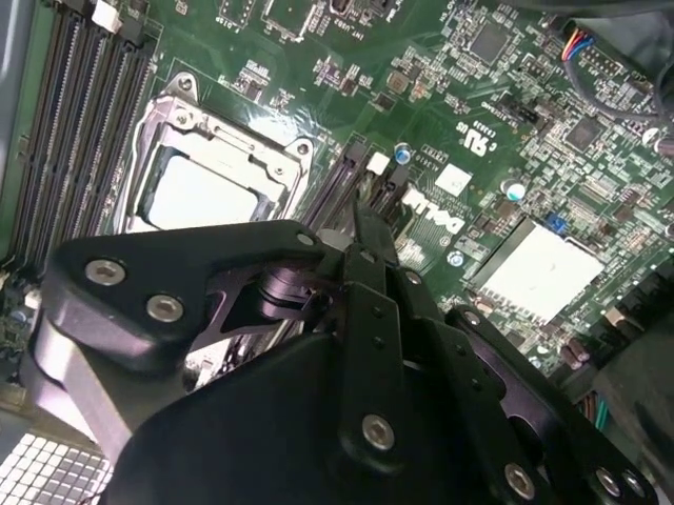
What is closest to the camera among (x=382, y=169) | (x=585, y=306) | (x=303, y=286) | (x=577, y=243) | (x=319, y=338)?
(x=319, y=338)

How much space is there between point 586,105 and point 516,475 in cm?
16.4

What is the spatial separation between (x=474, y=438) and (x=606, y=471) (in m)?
0.036

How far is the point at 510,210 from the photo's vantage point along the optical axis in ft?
0.638

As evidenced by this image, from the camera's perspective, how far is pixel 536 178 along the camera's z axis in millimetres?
190

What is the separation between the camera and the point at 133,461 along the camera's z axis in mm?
52

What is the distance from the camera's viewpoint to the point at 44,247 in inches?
8.42

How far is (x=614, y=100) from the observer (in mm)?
173

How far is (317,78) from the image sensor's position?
0.172 meters

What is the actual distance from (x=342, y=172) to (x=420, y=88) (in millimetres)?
48

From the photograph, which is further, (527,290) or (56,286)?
(527,290)

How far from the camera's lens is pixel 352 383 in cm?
7.2

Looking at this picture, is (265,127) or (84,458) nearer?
(265,127)

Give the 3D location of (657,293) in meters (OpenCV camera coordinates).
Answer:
(0.164, 0.022, 0.210)

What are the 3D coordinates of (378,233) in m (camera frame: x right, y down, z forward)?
(0.016, -0.006, 0.153)

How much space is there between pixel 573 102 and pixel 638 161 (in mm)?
43

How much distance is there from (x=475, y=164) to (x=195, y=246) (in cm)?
14.0

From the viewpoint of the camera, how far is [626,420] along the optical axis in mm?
190

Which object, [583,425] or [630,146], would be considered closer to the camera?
[583,425]

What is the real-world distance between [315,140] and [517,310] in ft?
0.464

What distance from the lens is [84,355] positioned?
67 mm

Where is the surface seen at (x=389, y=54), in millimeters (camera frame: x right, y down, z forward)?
(22, -78, 167)

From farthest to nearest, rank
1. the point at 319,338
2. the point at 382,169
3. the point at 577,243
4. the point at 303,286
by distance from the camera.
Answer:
the point at 577,243 > the point at 382,169 > the point at 303,286 > the point at 319,338
